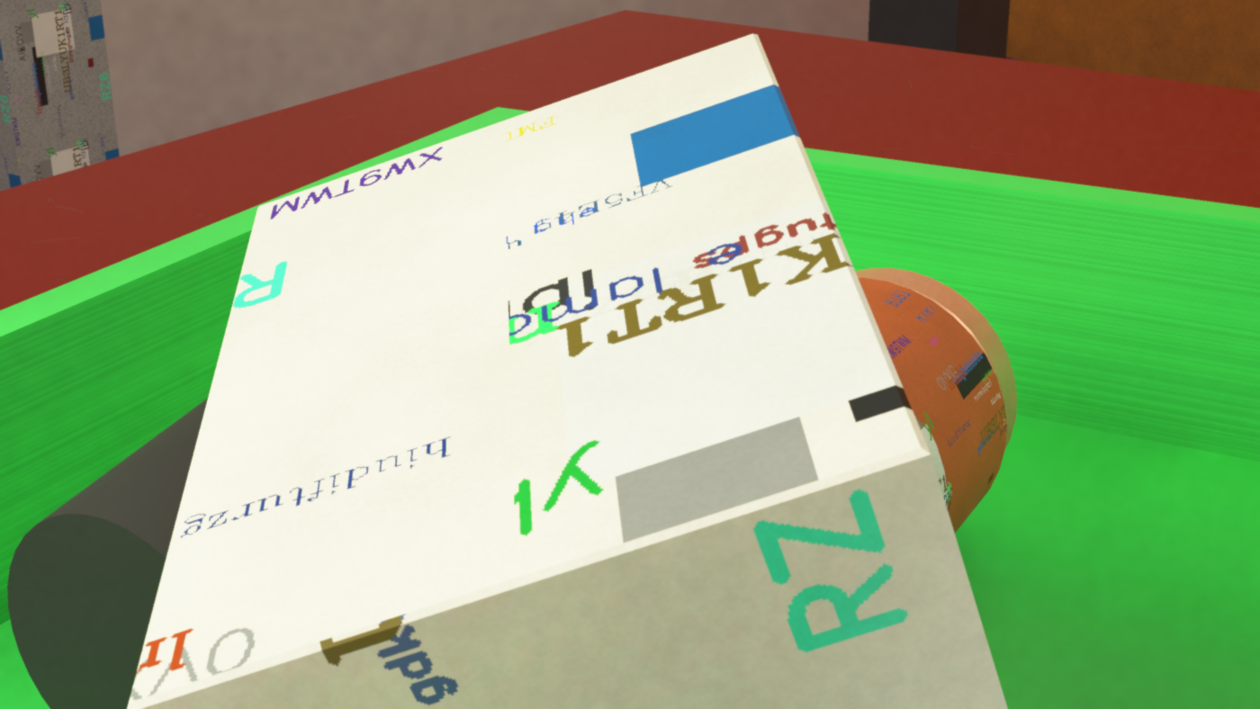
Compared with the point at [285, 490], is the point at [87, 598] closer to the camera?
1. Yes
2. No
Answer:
2
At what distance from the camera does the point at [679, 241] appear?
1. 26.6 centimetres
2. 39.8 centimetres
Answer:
1
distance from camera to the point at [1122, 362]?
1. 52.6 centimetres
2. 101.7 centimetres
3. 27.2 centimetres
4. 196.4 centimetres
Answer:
1
